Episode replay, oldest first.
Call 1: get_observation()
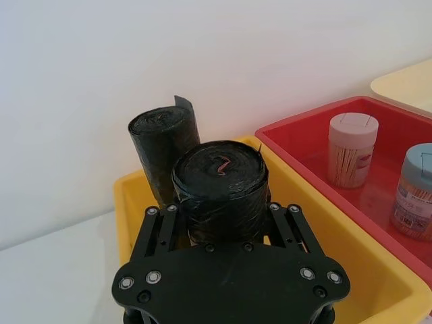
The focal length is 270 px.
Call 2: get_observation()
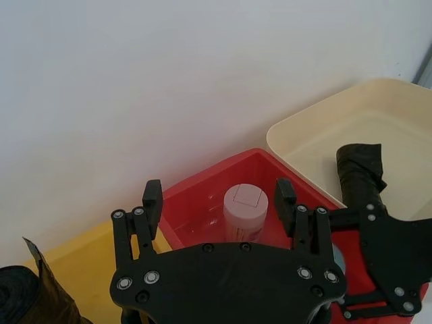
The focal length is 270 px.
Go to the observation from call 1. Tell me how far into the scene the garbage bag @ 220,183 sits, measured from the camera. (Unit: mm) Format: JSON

{"value_mm": 128}

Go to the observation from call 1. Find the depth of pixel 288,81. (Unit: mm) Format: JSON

{"value_mm": 387}

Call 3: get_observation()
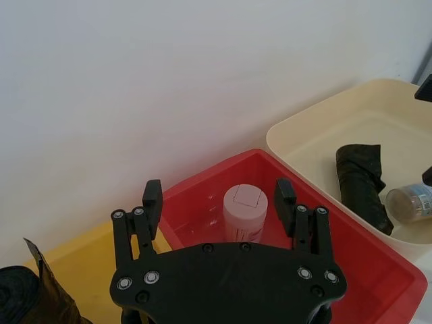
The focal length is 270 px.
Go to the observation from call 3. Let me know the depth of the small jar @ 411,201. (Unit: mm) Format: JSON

{"value_mm": 343}

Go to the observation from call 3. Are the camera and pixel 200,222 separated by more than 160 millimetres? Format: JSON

{"value": true}

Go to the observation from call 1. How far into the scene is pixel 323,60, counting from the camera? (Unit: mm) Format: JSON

{"value_mm": 390}

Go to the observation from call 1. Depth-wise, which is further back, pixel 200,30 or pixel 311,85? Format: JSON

{"value": "pixel 311,85"}

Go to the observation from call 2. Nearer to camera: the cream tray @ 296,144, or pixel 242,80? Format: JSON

{"value": "pixel 242,80"}

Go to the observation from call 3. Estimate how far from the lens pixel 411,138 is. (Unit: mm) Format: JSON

{"value_mm": 505}

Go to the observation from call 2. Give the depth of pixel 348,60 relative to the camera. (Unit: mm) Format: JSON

{"value_mm": 492}

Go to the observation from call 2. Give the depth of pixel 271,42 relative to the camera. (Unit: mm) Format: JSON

{"value_mm": 359}

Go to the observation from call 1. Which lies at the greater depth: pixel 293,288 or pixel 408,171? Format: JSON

{"value": "pixel 408,171"}

